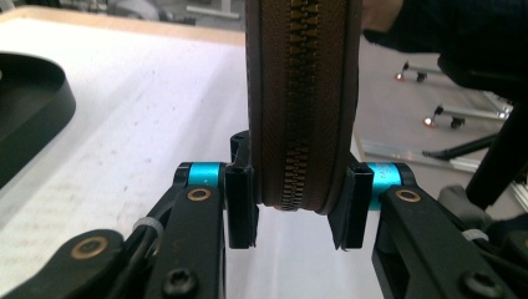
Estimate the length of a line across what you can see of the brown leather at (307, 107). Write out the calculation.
Real size: about 3.0 cm
Edges: (249, 107), (355, 107)
Apparent size = 355 - 249 = 106 px
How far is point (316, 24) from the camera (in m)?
0.067
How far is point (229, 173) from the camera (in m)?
0.081
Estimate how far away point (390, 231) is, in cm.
7.3
